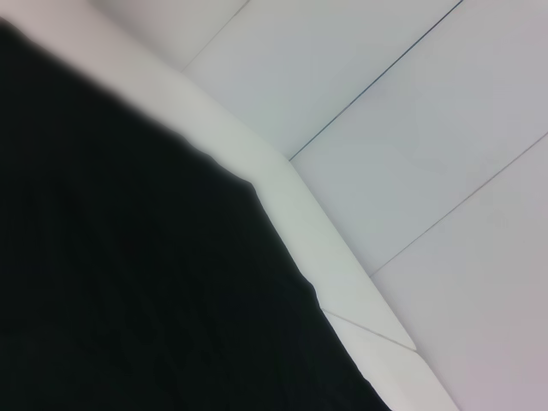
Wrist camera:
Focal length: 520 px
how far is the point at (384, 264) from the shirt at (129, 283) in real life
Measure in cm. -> They're about 79.6cm apart.
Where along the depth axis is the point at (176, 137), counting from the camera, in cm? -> Approximately 68.1cm.
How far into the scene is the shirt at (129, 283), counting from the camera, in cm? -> Its depth is about 37.6cm.
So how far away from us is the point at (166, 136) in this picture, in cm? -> That's 65.5cm.
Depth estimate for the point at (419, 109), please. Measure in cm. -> It's roughly 114.3cm from the lens.
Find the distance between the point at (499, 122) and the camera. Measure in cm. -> 103.2cm.
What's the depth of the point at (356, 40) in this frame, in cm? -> It's 112.5cm away.
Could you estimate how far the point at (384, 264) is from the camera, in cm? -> That's 109.2cm.
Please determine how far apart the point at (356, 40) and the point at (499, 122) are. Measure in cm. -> I get 33.9cm.
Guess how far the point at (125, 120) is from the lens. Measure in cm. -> The camera is 58.7cm from the point at (125, 120).
